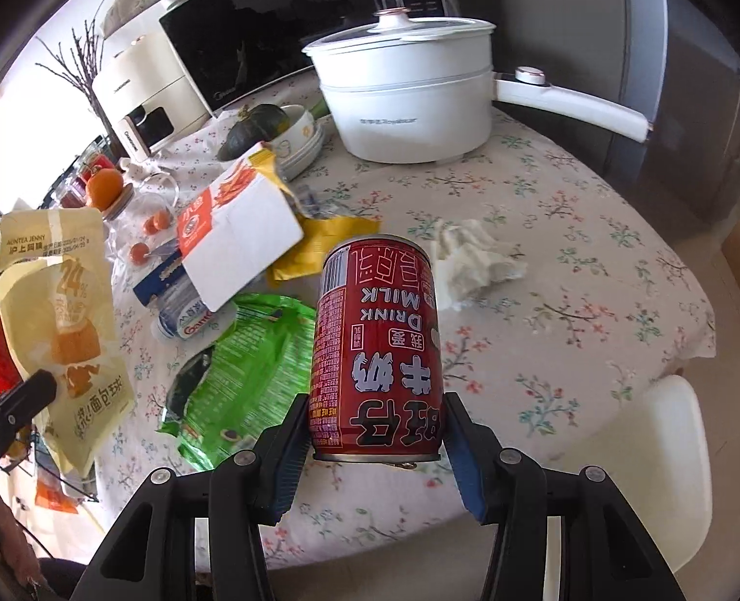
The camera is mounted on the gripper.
In terms of distance to the camera, which is greater: the spot at pixel (x=187, y=277) or the spot at pixel (x=164, y=137)?

the spot at pixel (x=164, y=137)

Which one is closer to the lens, the spot at pixel (x=401, y=195) or the spot at pixel (x=181, y=318), in this image?

the spot at pixel (x=181, y=318)

Tell me how far into the scene the spot at pixel (x=275, y=221) sits, measured from the camera. A rough figure will do.

231 mm

What distance separates the spot at pixel (x=324, y=393) from the camera? A rough figure will do.

95 mm

